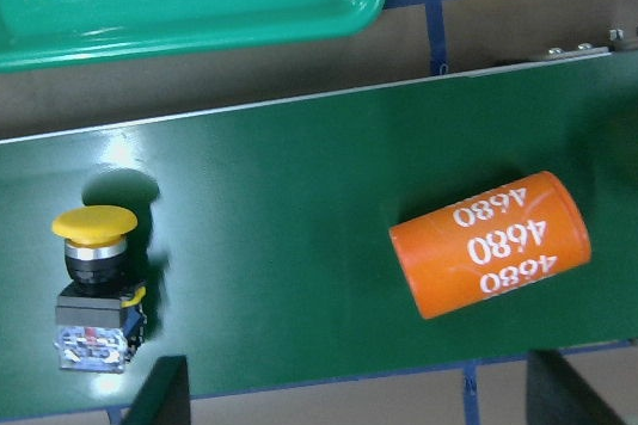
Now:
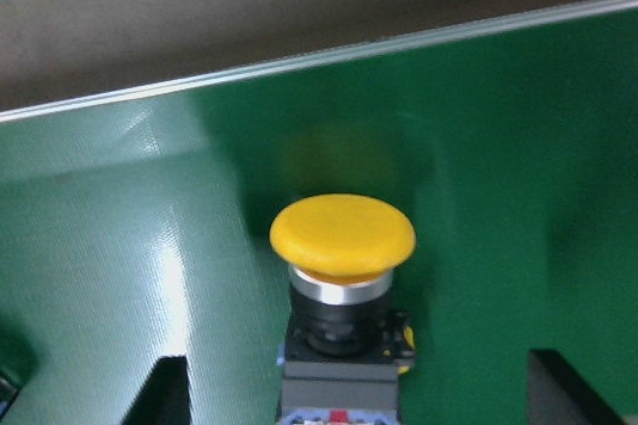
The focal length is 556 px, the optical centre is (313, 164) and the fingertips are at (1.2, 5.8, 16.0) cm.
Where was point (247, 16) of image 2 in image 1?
[180, 87]
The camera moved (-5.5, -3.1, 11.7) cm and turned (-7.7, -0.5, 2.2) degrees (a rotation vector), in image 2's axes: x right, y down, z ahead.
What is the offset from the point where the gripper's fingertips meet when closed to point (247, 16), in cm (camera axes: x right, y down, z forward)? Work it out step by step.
In image 1: (180, 87)
Lens distortion: small
With the camera's turn undone = (180, 87) rotated by (7.7, 0.5, -2.2) degrees = (177, 14)
Disparity in x = 177 - 247 = -70 px
Pixels from centre = 177 - 313 = -136 px
Depth = (focal length · move right - pixels from centre · move ahead) / disparity = (556 · (-5.5) - (-136) · 11.7) / (-70) = (-3058 - (-1591.2)) / (-70) = -1466.8 / (-70) = 21.0 cm
Right of the camera = (x - centre x) · depth / focal length = (247 - 313) · 21.0 / 556 = -2.5 cm
Down from the camera = (y - centre y) · depth / focal length = (16 - 164) · 21.0 / 556 = -5.6 cm
Offset = (right, down, depth) - fingertips = (-2.5, -5.6, 21.0) - (1.2, 5.8, 16.0) = (-3.7, -11.4, 5.0) cm
Between the fingers? no
